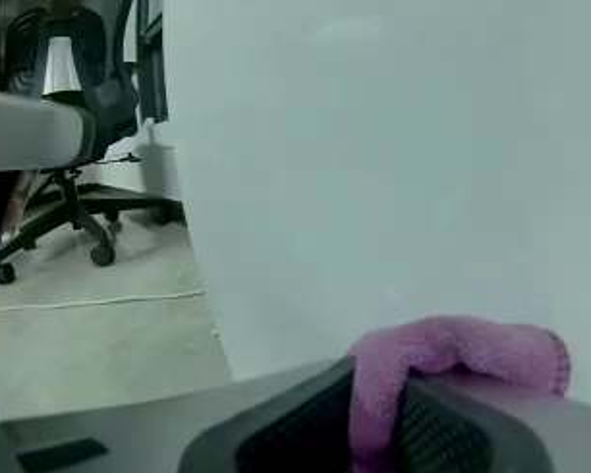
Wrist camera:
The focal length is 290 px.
### Estimate how far the surface at (207, 269) lies from the surface at (143, 91) in the physical scene.
My estimate is 84.2 in.

### Compare the depth of the surface at (215, 89) and the surface at (568, 358); which is closer to the camera?
That's the surface at (568, 358).

### Depth of the surface at (537, 178) from the viewer?
2.1 in or so.

### As seen in the photo, which lies farther from the camera: the surface at (522, 327) or the surface at (143, 91)?
The surface at (143, 91).

### What depth would a depth sensor at the camera report for the surface at (373, 199)?
3.7 in, roughly.

### Give the depth of the surface at (207, 269) relative to the camera.
I'd say 8.5 in.

